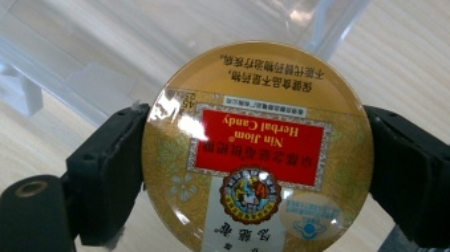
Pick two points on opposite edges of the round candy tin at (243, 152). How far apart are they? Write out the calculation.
Actual size ≈ 6.6 cm
Opposite edges: (142, 152), (372, 152)
Size in pixels = 372 - 142 = 230 px
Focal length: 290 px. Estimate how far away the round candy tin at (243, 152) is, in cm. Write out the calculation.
Depth = focal length * actual size / size in pixels = 290 * 6.6 / 230 = 8.3 cm
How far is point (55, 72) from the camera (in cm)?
24.1
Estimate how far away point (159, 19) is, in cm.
24.6
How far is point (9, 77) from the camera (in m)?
0.176
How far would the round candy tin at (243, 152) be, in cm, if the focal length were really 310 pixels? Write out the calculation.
Depth = focal length * actual size / size in pixels = 310 * 6.6 / 230 = 8.9 cm
